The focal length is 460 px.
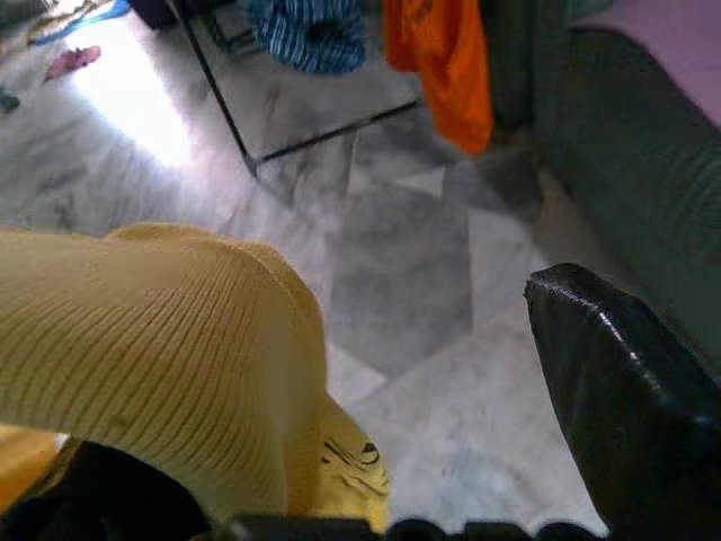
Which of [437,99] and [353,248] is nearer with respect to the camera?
[437,99]

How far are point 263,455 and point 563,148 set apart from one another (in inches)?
35.78

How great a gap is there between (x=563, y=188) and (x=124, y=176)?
123.3 cm

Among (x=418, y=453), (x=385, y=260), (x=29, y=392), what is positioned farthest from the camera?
(x=385, y=260)

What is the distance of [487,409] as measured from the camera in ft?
2.538

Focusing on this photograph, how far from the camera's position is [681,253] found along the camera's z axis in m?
0.627

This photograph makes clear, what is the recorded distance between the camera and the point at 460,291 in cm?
90.0

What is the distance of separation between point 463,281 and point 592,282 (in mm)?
848

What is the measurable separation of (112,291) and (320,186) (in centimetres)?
111.6

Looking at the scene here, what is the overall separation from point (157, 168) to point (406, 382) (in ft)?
3.351

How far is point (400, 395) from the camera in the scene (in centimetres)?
81.8

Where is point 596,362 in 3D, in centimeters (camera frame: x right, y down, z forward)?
(3.6, 1.5, 7.0)

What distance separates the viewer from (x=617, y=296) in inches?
2.89

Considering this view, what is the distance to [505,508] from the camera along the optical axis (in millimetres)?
692

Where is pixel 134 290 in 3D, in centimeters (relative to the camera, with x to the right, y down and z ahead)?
(-3.4, 0.3, 6.8)

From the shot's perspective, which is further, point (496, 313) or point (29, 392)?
point (496, 313)

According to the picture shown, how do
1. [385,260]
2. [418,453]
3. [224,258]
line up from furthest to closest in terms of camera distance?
[385,260] → [418,453] → [224,258]

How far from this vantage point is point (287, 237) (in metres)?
1.082

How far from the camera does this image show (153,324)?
6.3 cm

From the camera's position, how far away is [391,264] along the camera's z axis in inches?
38.18

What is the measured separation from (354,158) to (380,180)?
4.73 inches

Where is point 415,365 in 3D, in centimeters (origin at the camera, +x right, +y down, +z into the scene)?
(9.9, 18.2, 84.0)
